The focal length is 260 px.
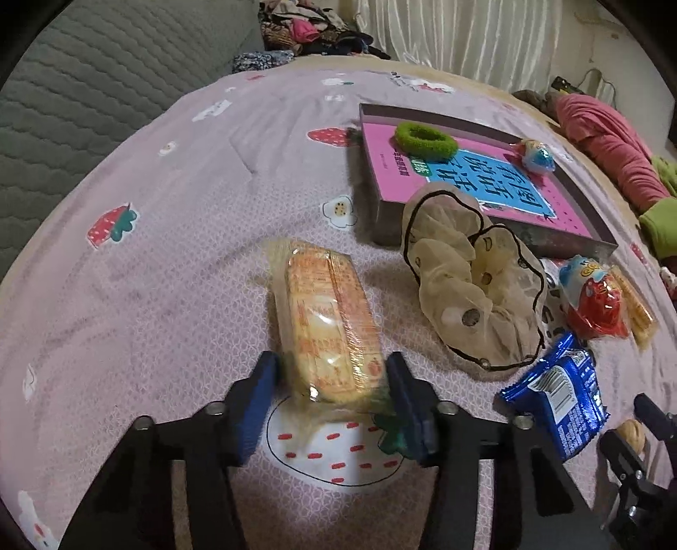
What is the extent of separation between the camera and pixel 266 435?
0.321ft

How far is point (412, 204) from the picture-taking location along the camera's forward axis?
12.4 centimetres

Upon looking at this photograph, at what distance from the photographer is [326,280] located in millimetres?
120

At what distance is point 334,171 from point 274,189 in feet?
0.193

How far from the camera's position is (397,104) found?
1.110ft

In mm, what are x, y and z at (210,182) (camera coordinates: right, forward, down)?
(-111, 203, -96)

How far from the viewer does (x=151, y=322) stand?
0.126 meters

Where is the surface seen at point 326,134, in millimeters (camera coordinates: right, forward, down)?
(-9, 269, -183)

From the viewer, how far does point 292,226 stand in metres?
0.173

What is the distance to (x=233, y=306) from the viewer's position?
0.443 ft

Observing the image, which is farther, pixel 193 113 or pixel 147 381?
pixel 193 113

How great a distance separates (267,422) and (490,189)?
27.9 centimetres

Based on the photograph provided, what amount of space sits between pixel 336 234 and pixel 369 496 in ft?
0.502

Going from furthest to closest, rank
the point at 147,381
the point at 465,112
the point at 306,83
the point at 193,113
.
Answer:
the point at 306,83
the point at 465,112
the point at 193,113
the point at 147,381

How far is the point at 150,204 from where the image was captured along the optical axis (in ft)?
0.604

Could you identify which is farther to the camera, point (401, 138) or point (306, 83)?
point (306, 83)

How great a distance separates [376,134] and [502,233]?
0.733ft
